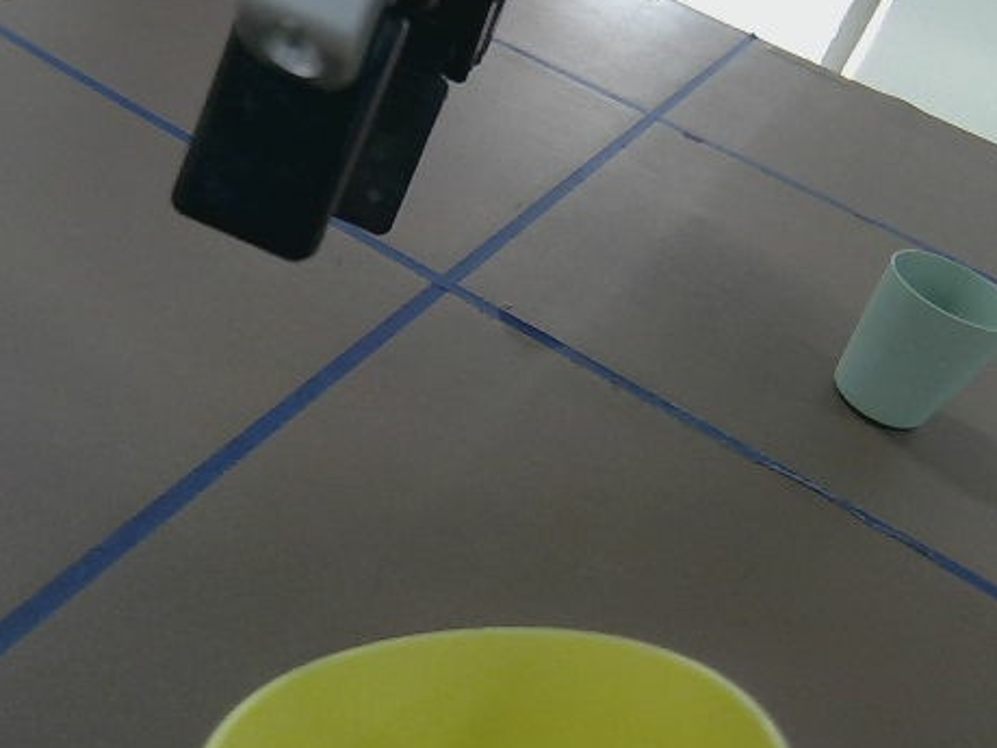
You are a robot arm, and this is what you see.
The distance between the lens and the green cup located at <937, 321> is 54 centimeters.
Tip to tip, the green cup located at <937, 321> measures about 10 centimeters.
